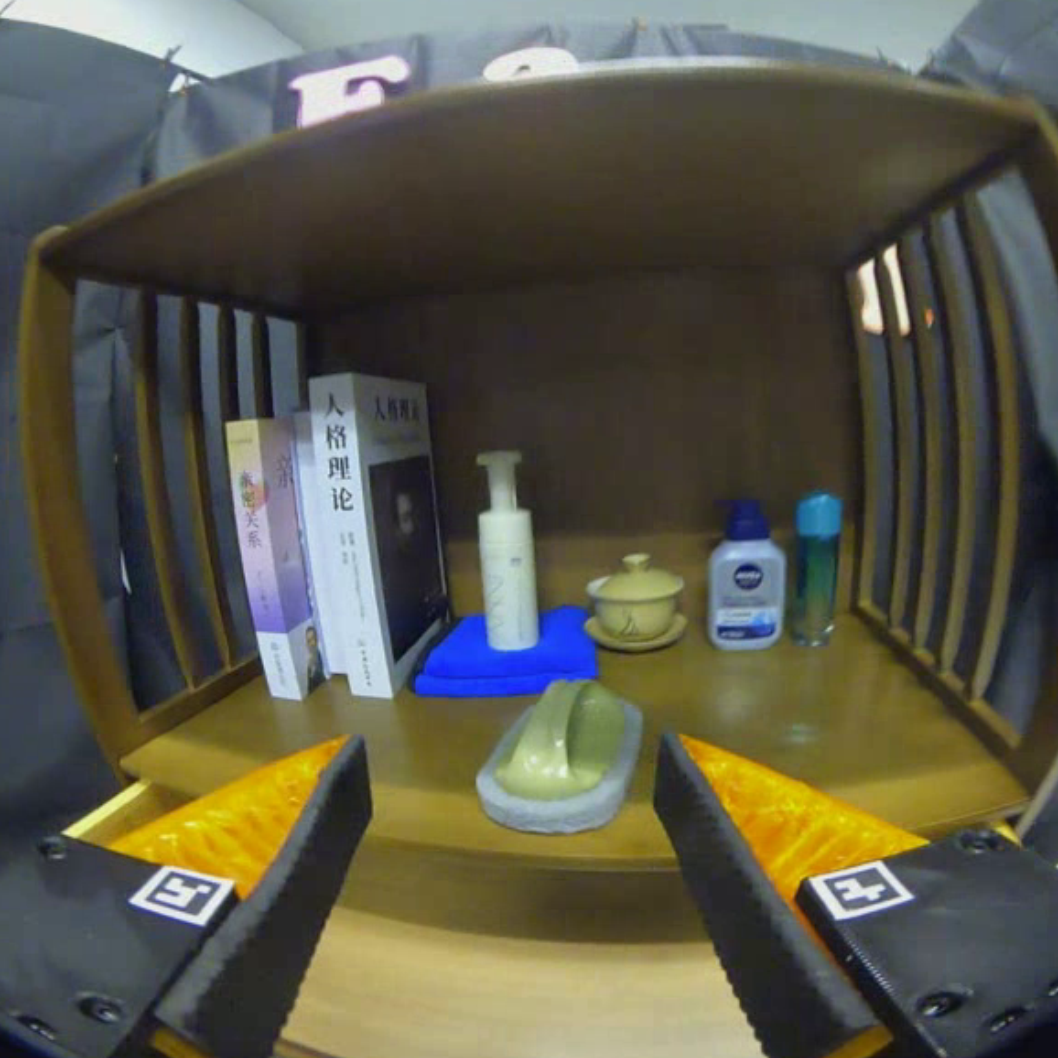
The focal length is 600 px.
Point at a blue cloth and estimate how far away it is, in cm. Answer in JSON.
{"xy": [471, 670], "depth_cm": 43.4}
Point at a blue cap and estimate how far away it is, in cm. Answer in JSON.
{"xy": [820, 509], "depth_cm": 43.0}
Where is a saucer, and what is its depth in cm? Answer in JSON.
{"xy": [592, 625], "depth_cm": 52.1}
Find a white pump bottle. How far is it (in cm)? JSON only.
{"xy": [502, 528], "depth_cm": 48.0}
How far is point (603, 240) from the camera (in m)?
0.41
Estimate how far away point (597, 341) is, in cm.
54.4
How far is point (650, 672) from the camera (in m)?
0.45
